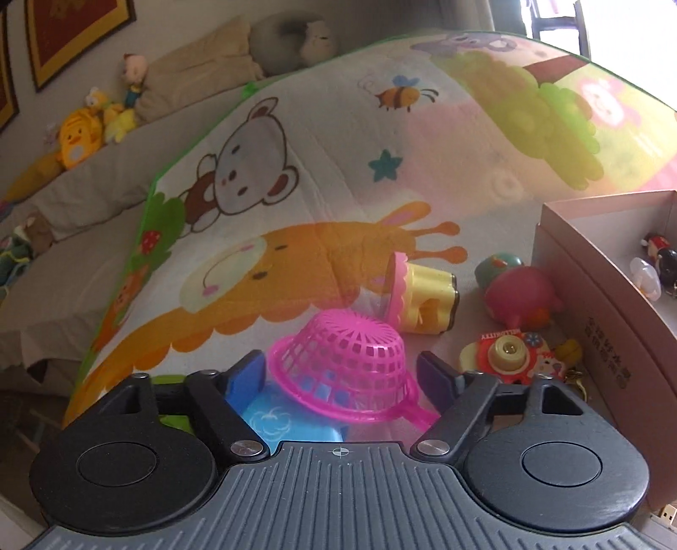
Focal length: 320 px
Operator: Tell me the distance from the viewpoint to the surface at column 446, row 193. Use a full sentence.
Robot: The depth of the surface at column 446, row 193 is 0.354 meters.
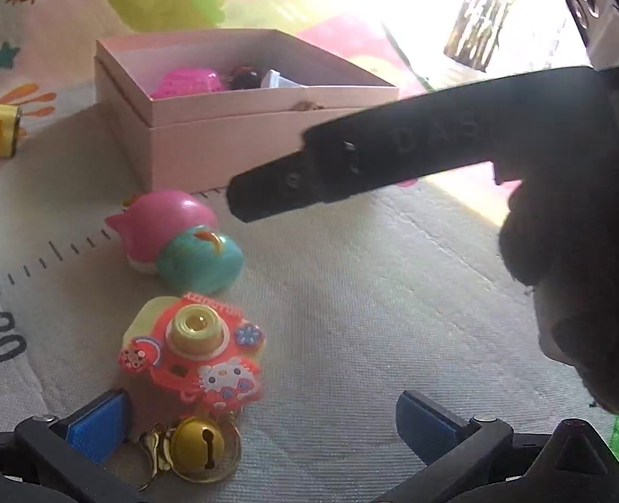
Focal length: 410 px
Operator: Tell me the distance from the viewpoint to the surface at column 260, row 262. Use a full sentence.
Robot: The depth of the surface at column 260, row 262 is 0.226 meters.
